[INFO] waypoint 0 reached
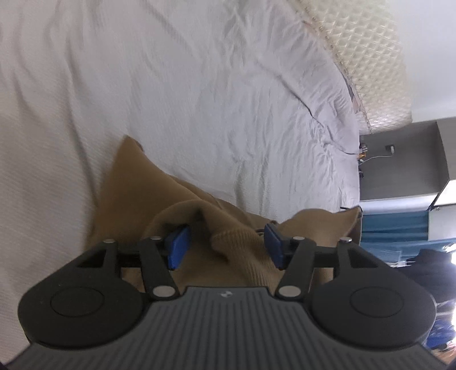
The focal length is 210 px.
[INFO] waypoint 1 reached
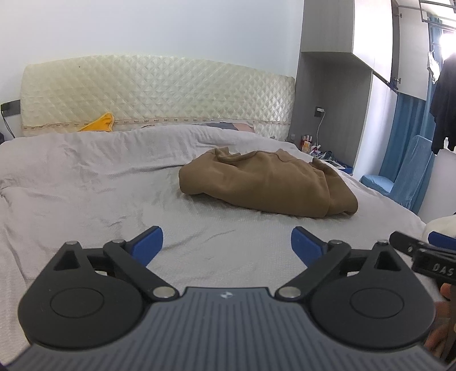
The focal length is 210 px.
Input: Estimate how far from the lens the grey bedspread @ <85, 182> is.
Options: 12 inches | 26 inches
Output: 26 inches
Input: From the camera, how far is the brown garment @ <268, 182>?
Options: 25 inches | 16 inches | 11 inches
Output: 25 inches
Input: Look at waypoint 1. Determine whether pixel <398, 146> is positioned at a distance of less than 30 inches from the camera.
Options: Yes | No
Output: No
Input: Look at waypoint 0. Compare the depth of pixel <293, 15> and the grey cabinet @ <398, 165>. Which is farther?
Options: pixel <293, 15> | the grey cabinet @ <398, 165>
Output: the grey cabinet @ <398, 165>
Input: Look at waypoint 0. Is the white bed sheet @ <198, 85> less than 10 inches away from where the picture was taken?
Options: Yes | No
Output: No
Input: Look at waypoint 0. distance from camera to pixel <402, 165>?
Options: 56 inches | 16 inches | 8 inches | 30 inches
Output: 56 inches
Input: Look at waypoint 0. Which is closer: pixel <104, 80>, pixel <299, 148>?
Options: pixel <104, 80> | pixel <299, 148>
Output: pixel <104, 80>
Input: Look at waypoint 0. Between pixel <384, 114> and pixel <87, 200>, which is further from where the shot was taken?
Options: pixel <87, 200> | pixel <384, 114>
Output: pixel <384, 114>
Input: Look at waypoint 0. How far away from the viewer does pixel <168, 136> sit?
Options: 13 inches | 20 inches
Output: 13 inches
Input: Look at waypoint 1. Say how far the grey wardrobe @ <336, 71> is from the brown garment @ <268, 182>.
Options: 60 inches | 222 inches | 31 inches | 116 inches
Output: 60 inches
